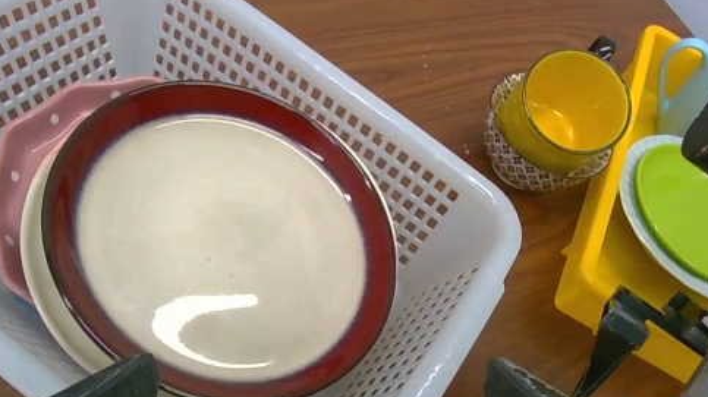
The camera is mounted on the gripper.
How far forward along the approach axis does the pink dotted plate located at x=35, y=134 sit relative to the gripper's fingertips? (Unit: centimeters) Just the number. 22.6
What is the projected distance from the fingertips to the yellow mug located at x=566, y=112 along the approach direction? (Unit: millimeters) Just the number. 345
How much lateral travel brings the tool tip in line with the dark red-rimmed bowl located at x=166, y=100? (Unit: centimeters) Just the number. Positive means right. -9.9
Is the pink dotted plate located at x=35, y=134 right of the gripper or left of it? left
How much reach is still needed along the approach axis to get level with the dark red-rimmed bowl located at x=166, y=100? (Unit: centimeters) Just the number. 22.4
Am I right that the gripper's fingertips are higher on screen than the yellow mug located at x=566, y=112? no
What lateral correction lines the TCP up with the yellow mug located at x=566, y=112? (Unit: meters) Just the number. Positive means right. +0.195
